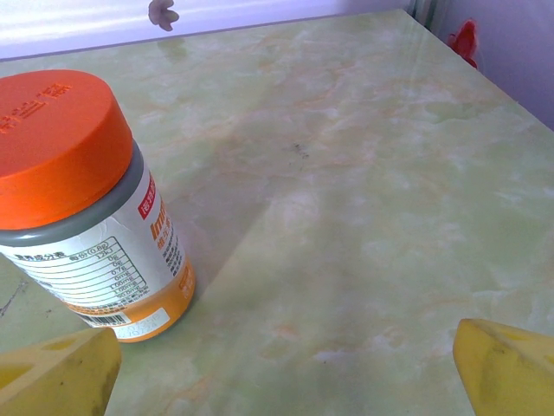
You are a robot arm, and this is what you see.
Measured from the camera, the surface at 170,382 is 5.8 inches away.
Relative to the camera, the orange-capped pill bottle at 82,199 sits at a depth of 3.6 inches.
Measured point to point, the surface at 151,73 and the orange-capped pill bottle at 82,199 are 10.9 inches apart.
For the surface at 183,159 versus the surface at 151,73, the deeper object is the surface at 151,73.
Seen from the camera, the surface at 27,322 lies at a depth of 6.6 inches.
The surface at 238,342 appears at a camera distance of 6.2 inches.
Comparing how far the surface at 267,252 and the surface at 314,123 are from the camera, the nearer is the surface at 267,252.
